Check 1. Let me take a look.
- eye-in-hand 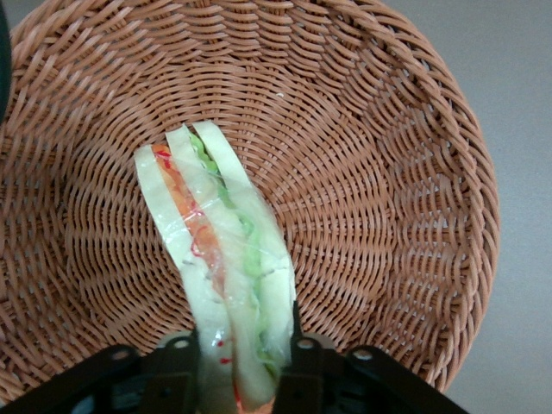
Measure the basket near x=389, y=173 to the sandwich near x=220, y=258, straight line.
12.7 centimetres
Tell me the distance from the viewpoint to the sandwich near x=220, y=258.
13.8 centimetres
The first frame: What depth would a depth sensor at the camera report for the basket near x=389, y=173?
21.2 centimetres
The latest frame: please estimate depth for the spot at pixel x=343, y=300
21.7 centimetres
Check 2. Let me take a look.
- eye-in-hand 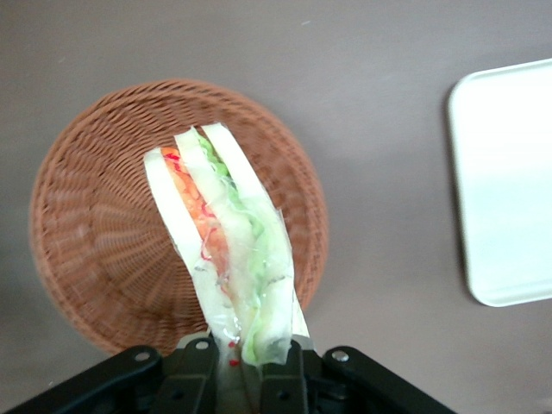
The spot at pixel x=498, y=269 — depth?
38.7 centimetres
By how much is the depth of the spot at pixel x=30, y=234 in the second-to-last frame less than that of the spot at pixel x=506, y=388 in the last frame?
20.6 centimetres
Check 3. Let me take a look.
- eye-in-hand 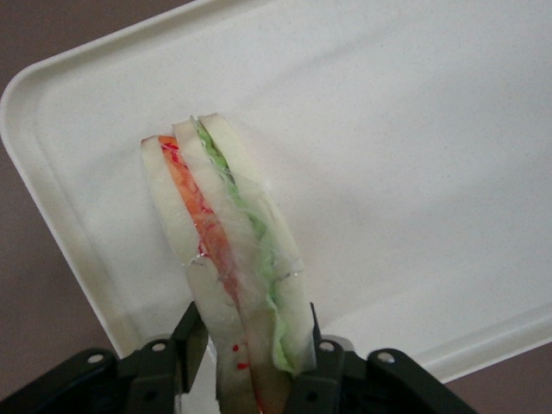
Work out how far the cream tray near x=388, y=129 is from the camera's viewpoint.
19.8 centimetres
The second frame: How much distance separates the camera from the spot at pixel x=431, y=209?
38.1 centimetres
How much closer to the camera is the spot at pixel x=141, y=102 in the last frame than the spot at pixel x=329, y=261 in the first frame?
3.0 centimetres
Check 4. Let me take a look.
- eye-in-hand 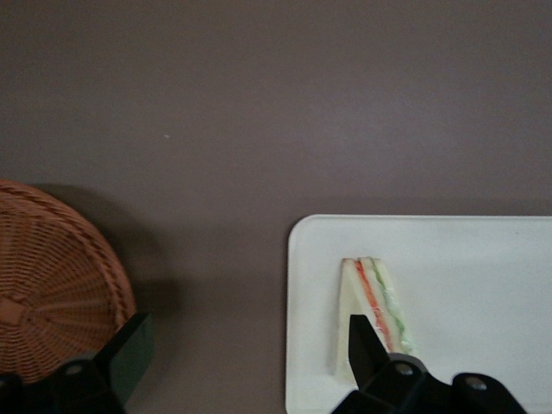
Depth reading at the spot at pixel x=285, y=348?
40.5 centimetres
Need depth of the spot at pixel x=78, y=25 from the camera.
35.5 centimetres
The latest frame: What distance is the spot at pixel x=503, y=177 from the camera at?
39.8 centimetres
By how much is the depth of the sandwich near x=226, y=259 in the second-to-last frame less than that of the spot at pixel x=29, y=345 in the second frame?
27.5 centimetres
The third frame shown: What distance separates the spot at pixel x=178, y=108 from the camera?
18.6 centimetres
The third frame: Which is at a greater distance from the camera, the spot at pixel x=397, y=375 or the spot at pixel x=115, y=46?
the spot at pixel x=115, y=46
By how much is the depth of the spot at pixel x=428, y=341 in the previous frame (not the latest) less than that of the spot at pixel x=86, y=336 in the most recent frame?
14.6 centimetres
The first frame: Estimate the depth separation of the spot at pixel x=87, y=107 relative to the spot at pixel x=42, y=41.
3.5 centimetres
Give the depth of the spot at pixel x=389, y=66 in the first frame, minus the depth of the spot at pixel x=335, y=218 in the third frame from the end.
-20.9 centimetres
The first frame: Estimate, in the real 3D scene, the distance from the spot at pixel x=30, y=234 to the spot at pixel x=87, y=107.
8.5 centimetres
